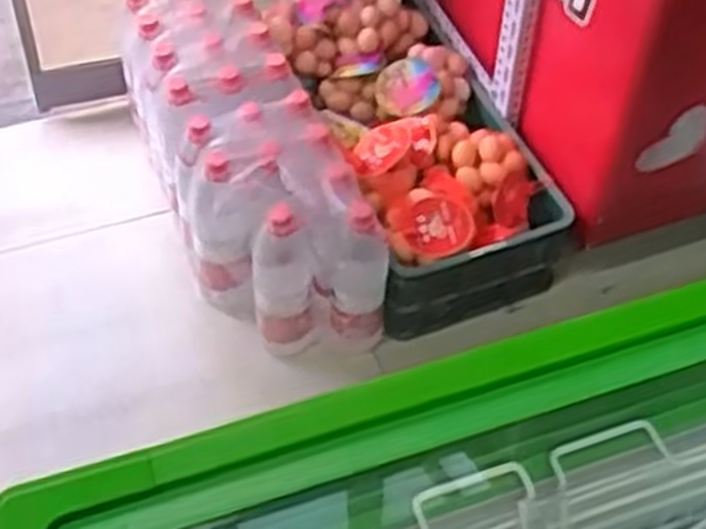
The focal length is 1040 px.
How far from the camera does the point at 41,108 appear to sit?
1.94 meters

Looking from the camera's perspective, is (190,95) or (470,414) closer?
(470,414)

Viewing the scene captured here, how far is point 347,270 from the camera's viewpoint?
155.8 cm

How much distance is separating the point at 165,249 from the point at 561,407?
1.11 meters

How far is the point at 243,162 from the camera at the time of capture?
4.923 feet

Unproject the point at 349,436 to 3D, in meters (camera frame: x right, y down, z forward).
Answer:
(-0.002, 0.118, 0.721)

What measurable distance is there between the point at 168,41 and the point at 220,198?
0.32 m

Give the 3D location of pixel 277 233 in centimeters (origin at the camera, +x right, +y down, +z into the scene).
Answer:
(-10.5, -4.4, 145.3)

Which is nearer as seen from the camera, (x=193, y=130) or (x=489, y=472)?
(x=489, y=472)

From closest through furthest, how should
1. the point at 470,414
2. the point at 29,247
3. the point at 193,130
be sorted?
the point at 470,414 → the point at 193,130 → the point at 29,247

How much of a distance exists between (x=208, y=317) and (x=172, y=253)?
0.13 metres

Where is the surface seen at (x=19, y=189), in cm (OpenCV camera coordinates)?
(-59.4, -13.5, 187.0)

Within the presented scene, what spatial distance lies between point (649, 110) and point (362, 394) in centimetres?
91.6

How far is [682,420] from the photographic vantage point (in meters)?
0.81

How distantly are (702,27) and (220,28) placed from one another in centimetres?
77.1

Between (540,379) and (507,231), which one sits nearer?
(540,379)

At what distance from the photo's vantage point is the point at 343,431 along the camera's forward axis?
2.371ft

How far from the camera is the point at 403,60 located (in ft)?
5.81

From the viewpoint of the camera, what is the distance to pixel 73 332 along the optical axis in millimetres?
1756

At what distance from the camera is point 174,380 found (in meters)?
1.72

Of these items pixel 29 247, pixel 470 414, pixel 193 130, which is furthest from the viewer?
pixel 29 247

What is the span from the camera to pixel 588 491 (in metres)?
0.81

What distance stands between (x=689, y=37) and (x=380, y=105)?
1.796 ft
